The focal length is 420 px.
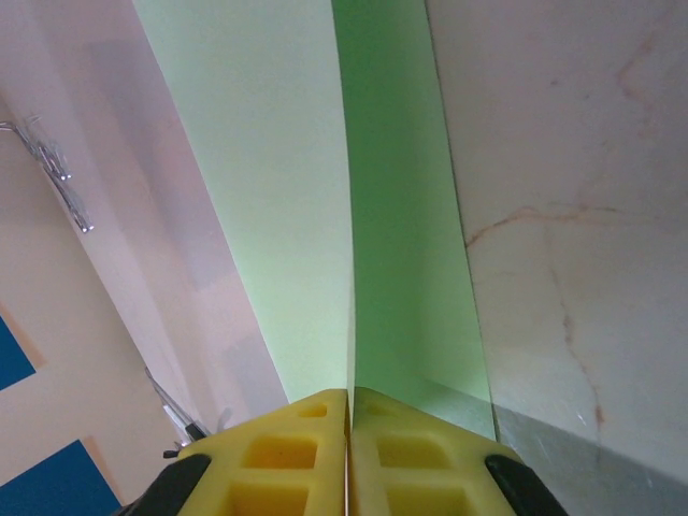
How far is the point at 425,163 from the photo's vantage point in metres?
0.070

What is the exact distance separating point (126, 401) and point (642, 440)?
2.475 ft

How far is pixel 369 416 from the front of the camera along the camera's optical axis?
3.01 inches

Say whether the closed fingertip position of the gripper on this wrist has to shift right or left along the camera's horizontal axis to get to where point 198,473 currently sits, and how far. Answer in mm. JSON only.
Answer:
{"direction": "left", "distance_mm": 22}

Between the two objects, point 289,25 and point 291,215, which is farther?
point 291,215

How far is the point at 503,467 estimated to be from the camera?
60 mm

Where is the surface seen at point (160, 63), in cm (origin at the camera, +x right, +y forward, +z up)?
(-5.9, 13.5, 6.3)

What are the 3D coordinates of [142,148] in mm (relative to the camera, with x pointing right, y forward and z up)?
(-90, 189, 49)

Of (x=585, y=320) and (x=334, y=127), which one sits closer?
(x=585, y=320)

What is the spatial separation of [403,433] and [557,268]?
37 mm

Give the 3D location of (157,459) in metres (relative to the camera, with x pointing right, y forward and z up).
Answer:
(-0.314, 0.712, -0.343)

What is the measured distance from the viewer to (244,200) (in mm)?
134

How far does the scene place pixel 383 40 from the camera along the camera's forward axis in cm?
6.6

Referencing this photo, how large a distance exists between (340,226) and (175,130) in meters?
0.085

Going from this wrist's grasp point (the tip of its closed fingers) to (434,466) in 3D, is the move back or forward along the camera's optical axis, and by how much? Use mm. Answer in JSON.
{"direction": "back", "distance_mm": 22}

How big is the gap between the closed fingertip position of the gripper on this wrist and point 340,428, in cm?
2.2

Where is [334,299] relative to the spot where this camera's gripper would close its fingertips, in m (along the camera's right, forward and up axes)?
(-0.003, 0.023, 0.022)

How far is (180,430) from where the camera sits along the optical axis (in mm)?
647

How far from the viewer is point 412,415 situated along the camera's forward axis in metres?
0.077

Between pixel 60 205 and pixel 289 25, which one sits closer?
pixel 289 25

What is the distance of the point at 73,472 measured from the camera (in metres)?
0.630

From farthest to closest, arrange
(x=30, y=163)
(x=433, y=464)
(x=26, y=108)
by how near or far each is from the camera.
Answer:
(x=30, y=163), (x=26, y=108), (x=433, y=464)

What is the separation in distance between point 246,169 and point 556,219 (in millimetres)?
90

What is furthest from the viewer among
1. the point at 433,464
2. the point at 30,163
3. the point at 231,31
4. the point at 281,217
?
the point at 30,163

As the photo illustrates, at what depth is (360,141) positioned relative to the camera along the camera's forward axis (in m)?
0.079

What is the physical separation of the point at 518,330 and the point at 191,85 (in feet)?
0.374
